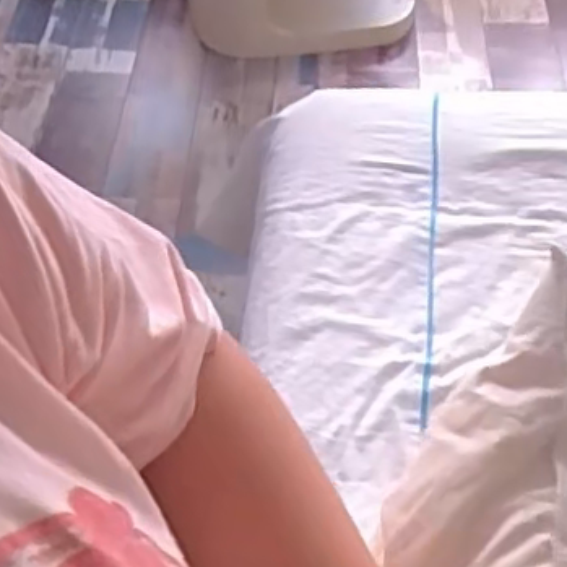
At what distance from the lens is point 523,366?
470mm

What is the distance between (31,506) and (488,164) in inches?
42.41

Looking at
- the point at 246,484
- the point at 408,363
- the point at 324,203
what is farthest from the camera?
the point at 324,203

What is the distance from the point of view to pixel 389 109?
1300mm

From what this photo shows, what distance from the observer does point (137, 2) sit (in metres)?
2.281

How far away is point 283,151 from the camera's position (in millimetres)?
1290

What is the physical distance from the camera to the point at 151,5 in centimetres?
232.0

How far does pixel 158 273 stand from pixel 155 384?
1.80 inches

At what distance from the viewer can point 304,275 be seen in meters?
1.145

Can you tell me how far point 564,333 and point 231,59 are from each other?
179.3 cm

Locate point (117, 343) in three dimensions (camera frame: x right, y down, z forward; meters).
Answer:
(-0.056, 0.020, 0.329)

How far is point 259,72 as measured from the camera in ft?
6.978

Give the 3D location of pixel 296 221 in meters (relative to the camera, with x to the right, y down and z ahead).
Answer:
(0.017, -0.079, 1.203)

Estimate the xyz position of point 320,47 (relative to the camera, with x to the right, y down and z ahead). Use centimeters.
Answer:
(8.3, -51.8, 203.6)

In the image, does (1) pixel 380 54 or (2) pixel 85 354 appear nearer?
(2) pixel 85 354

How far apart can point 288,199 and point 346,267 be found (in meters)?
0.133

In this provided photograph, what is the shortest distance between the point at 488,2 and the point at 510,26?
0.513 feet

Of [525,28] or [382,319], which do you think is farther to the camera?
[525,28]

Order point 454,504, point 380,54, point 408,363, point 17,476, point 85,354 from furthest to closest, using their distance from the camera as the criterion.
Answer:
point 380,54, point 408,363, point 454,504, point 85,354, point 17,476

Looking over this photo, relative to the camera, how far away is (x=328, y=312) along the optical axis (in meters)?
1.119

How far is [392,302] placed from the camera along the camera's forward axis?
1147mm

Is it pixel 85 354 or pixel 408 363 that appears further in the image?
pixel 408 363

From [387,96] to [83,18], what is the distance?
3.875 ft
